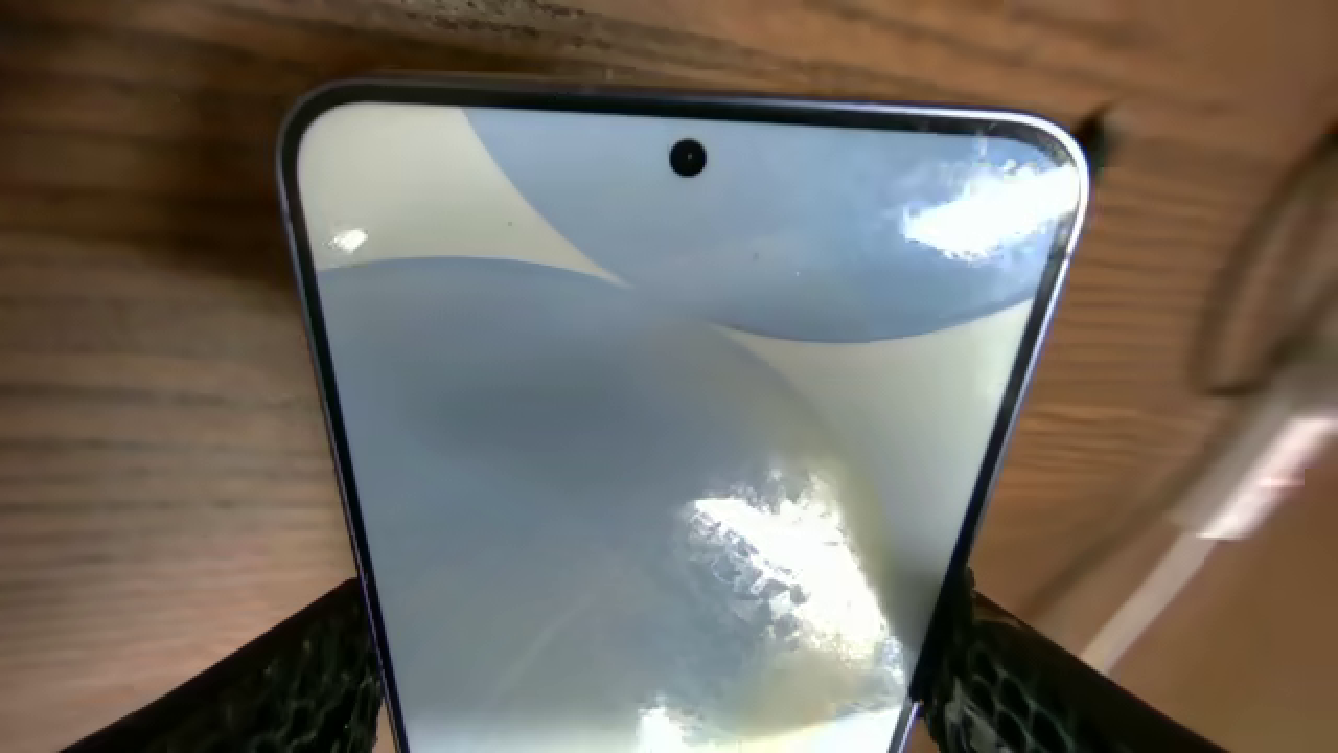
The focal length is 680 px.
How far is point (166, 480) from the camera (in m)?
0.115
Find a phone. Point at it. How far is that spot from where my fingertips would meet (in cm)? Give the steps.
Where the fingertips would meet: pixel (664, 618), depth ≈ 9.5 cm
Phone: pixel (680, 304), depth ≈ 6.6 cm
Forward = object depth − fingertip depth = 6.6 − 9.5 = -2.9 cm
Right of the fingertips ≈ 0.2 cm
Down from the fingertips ≈ -4.1 cm
Distance = √(forward² + right² + down²) = √((-2.9)² + 0.2² + (-4.1)²) = 5.0 cm
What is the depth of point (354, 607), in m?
0.084
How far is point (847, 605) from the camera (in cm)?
8.3
